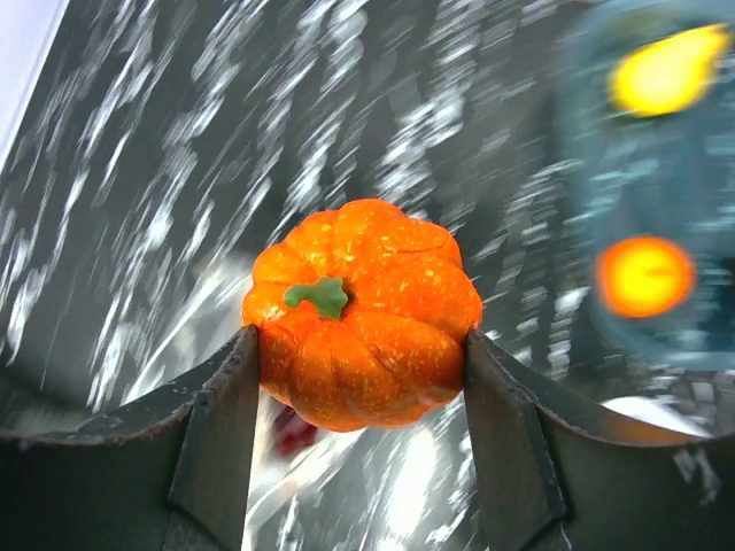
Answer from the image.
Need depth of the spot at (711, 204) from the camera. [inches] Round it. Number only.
19
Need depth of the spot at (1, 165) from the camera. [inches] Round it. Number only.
23
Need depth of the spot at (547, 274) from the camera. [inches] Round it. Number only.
19
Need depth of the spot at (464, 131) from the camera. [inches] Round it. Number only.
20
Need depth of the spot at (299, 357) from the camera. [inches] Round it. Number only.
6
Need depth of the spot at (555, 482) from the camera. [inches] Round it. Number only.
3
